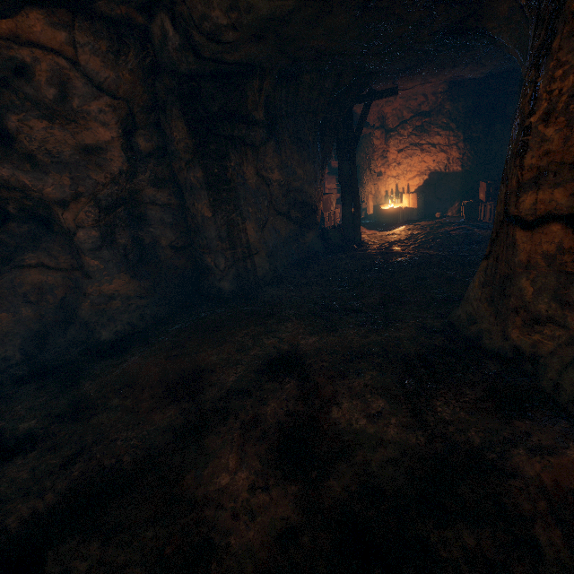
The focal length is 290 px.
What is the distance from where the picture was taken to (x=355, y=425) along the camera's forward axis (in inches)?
113

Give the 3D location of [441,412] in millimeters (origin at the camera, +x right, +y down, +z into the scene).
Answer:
(1520, 1229, 2820)

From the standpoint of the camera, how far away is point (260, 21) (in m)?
4.14

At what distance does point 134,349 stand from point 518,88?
32.3 ft

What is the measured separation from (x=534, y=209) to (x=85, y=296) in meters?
6.95

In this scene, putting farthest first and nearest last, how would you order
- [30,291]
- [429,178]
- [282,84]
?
[429,178] > [282,84] > [30,291]

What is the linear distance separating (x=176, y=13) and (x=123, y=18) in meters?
0.91

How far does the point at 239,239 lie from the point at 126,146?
111 inches

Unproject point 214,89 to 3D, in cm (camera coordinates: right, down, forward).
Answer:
(-143, -392, 569)

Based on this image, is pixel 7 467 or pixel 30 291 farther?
pixel 30 291

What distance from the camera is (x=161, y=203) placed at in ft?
21.8

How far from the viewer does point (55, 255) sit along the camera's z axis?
5.88 meters

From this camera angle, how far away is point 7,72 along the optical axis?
4.29 m

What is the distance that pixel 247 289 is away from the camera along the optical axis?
22.6ft

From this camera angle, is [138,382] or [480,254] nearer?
[138,382]

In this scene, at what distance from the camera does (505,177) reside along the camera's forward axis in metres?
2.98

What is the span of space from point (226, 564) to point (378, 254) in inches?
291

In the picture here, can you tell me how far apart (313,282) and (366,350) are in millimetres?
3024

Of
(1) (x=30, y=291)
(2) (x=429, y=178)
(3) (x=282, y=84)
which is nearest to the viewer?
(1) (x=30, y=291)

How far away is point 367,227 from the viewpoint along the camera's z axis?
12.0 meters

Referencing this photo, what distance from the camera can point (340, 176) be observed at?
28.6 feet

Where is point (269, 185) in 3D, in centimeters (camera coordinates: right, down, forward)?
(-44, -254, 717)

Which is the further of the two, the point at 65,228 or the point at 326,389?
the point at 65,228
